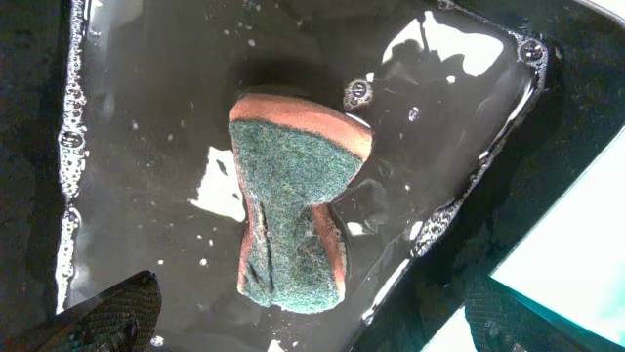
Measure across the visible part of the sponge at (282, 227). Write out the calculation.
Physical span ~ 9.3 cm
Endpoints: (268, 306), (306, 99)
Span in the image = sqrt((306 - 268)**2 + (306 - 99)**2) = 210 px
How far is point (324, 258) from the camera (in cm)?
13.8
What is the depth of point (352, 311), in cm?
17.6
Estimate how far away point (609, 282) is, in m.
0.157
